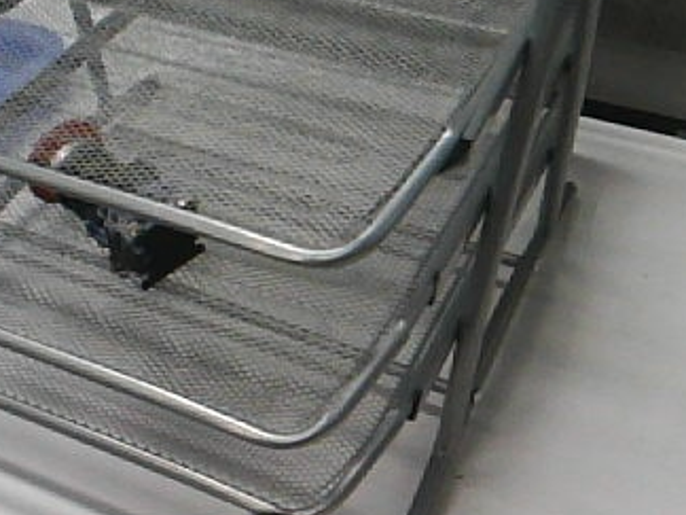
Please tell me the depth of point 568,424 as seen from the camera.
~485 millimeters
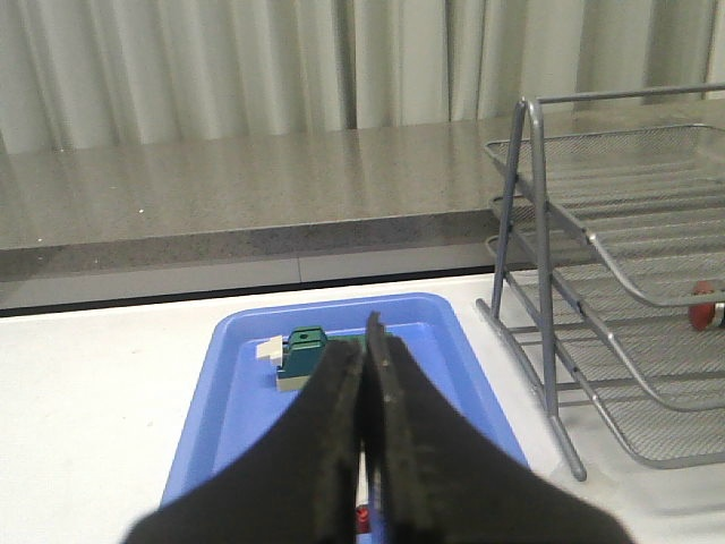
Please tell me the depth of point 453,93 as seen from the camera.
~1317 millimeters
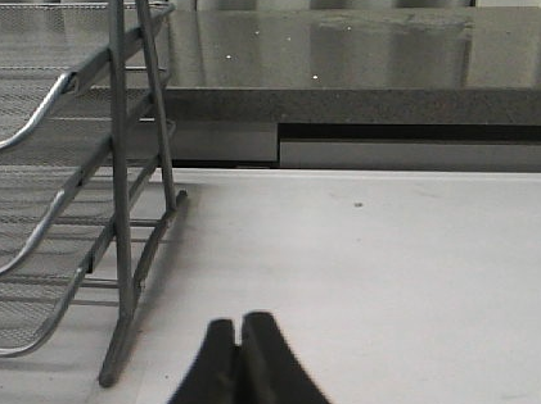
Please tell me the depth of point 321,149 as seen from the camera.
~705 millimeters
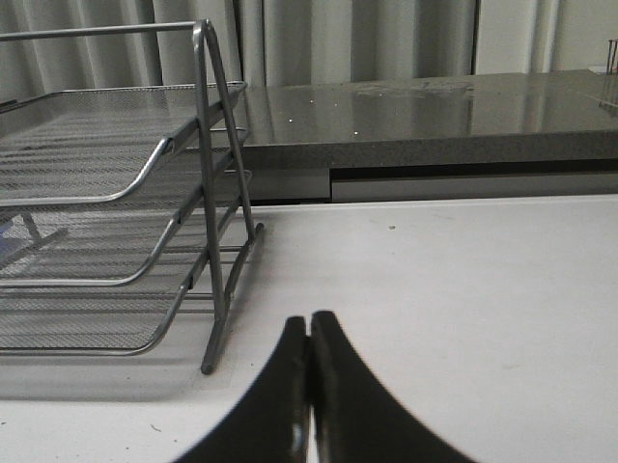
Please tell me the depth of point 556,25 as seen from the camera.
~1150 millimeters
